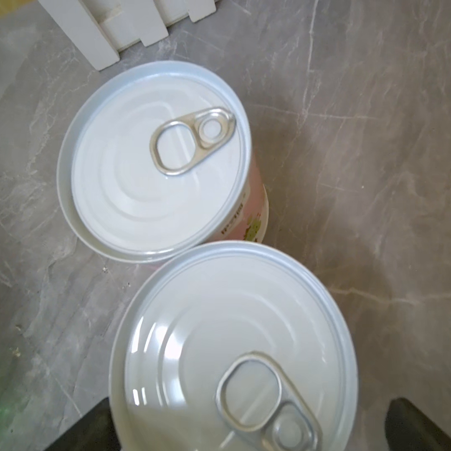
Measured across, the pink-labelled can at (162,186) comes to 3.0in.
The pink-labelled can at (162,186) appears at a camera distance of 4.0in.
